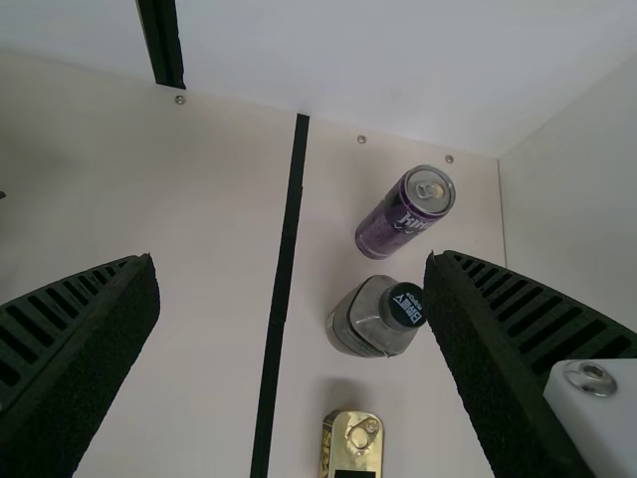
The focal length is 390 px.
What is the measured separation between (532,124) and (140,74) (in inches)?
21.03

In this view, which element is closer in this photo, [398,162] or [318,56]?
[318,56]

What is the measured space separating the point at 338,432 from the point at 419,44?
0.422 metres

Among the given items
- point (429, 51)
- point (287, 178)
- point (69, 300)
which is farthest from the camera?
point (287, 178)

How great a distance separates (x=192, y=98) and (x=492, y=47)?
37.6 centimetres

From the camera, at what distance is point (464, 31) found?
0.412 metres

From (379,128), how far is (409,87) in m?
0.090

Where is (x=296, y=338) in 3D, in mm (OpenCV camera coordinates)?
(-27, 116, 454)

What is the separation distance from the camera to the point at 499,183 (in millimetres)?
600

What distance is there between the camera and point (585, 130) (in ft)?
1.519

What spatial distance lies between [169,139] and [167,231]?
0.410ft

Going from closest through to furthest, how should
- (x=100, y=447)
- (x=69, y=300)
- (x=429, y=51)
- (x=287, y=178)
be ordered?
(x=69, y=300) → (x=100, y=447) → (x=429, y=51) → (x=287, y=178)

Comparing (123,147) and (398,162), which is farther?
(398,162)

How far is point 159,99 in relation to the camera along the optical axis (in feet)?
1.691

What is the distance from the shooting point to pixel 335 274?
0.490 metres

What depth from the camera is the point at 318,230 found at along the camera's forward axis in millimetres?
505

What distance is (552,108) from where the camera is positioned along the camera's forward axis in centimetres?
50.3

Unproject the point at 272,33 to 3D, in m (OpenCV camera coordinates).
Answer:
(-0.053, -0.230, 0.437)

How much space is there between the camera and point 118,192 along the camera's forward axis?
1.516ft

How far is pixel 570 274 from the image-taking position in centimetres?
44.8

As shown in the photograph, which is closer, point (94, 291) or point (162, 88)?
point (94, 291)

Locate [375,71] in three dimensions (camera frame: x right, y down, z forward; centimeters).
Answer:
(6.9, -20.3, 47.4)

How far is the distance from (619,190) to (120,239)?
1.794ft
